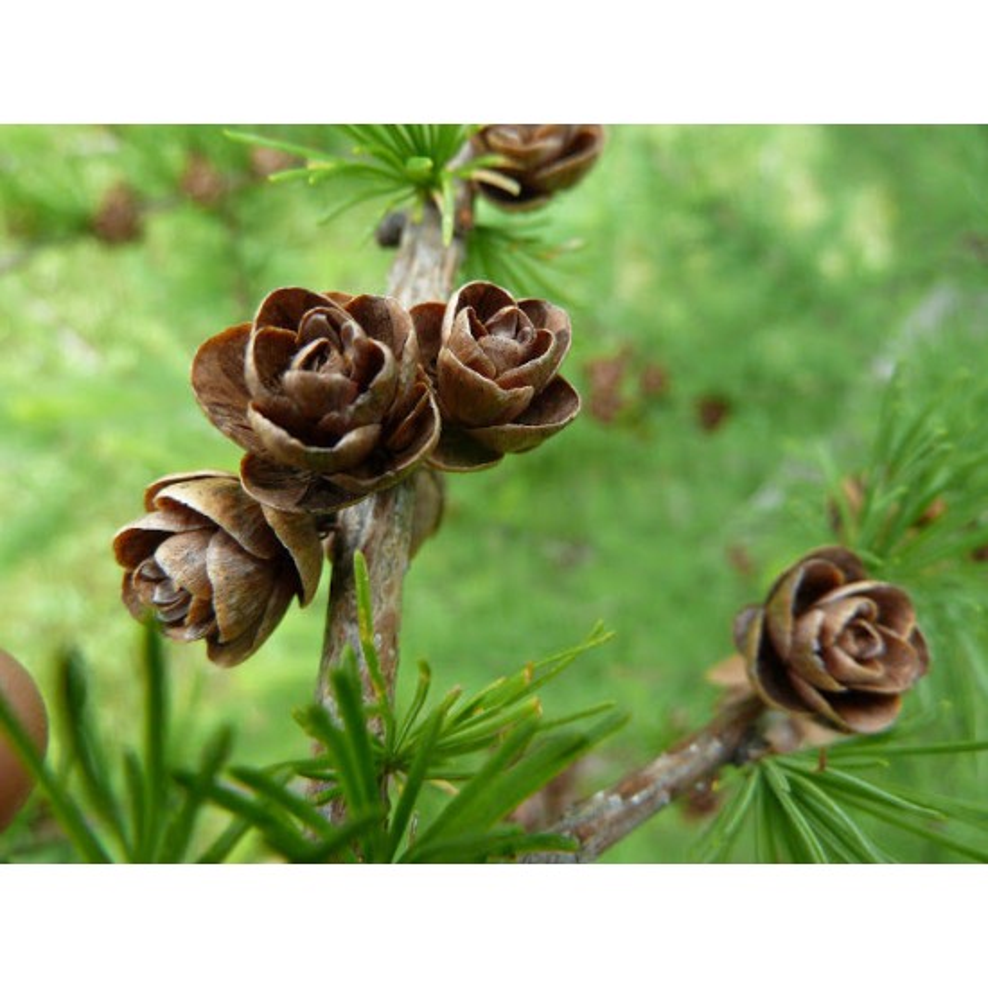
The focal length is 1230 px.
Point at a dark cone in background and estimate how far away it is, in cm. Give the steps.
Position in the image: (536, 160)
Endpoints: (478, 180), (602, 144)
Span in pixels = sqrt((602 - 478)^2 + (180 - 144)^2) = 129 px
Real span: about 1.1 cm
Depth = focal length * real span / span in pixels = 1230 * 1.1 / 129 = 10.5 cm
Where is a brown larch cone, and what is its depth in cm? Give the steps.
Position in the image: (320, 397)
Endpoints: (196, 356), (437, 437)
Span in pixels = sqrt((437 - 196)^2 + (437 - 356)^2) = 254 px
Real span: about 1.6 cm
Depth = focal length * real span / span in pixels = 1230 * 1.6 / 254 = 7.7 cm
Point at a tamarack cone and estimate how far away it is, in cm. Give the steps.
Position in the image: (216, 563)
Endpoints: (115, 536), (315, 591)
Span in pixels = sqrt((315 - 115)^2 + (591 - 536)^2) = 207 px
Real span: about 1.4 cm
Depth = focal length * real span / span in pixels = 1230 * 1.4 / 207 = 8.3 cm
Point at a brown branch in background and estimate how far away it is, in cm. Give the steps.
Position in the image: (660, 782)
Endpoints: (525, 863), (764, 712)
Span in pixels = sqrt((764 - 525)^2 + (863 - 712)^2) = 283 px
Real span: about 2.1 cm
Depth = focal length * real span / span in pixels = 1230 * 2.1 / 283 = 9.1 cm
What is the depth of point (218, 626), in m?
0.08
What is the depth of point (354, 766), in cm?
6.9
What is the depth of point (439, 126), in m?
0.10
